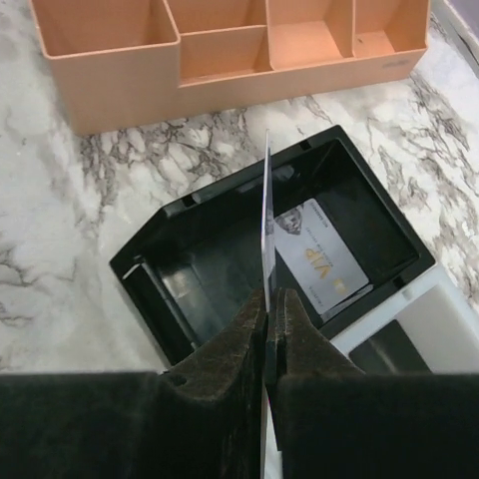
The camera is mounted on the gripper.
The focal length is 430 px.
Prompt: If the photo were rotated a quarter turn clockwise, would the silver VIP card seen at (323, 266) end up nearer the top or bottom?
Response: bottom

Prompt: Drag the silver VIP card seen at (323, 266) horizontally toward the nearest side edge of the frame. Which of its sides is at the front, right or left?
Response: right

